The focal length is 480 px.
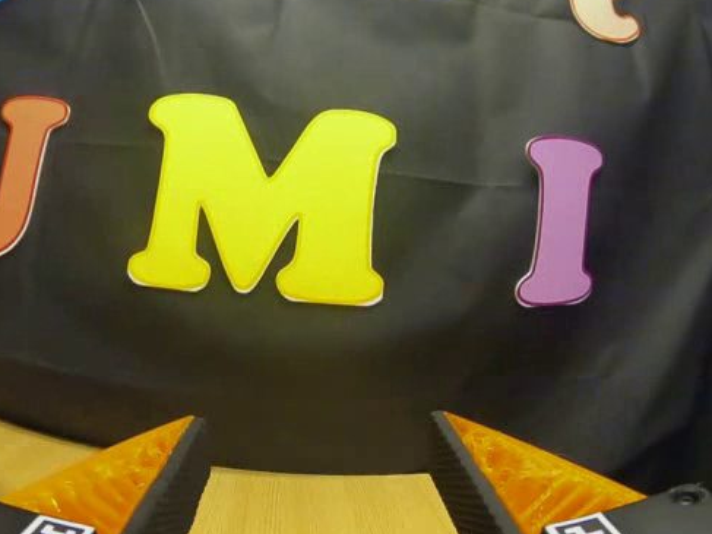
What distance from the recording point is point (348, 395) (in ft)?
2.331

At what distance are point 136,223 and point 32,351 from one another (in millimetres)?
294

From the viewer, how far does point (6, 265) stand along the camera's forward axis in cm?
58.7

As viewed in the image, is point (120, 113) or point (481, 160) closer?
point (120, 113)

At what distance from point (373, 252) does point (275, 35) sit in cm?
43.2

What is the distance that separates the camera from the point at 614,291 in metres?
0.761

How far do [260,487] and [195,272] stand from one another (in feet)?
1.324

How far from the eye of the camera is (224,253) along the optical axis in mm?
659

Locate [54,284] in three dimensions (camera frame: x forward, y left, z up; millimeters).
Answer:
(599, 448, -43)

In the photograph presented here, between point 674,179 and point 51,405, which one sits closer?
point 51,405

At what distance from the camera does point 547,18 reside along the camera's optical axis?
0.741 meters

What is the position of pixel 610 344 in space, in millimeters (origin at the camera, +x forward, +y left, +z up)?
(770, -470, -174)

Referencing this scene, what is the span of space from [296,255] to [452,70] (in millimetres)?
436

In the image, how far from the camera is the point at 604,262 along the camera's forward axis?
75.4 centimetres

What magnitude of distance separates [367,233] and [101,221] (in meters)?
0.402

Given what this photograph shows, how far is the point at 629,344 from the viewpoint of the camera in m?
0.772

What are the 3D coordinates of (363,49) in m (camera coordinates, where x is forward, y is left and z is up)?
(0.694, -0.017, 0.404)

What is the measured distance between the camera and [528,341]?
2.471 feet

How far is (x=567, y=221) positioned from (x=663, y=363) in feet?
1.319

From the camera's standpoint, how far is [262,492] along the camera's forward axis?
0.654 m
